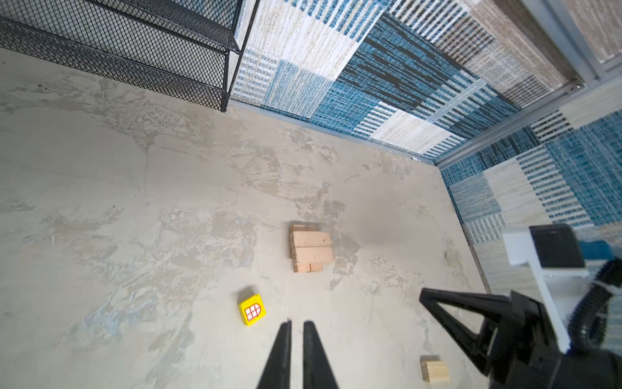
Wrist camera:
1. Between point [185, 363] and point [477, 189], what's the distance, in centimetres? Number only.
87.5
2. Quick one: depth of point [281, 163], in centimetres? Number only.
45.2
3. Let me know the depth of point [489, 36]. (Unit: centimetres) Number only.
43.0
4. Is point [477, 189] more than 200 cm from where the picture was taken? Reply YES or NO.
NO
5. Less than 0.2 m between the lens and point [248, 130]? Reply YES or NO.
NO
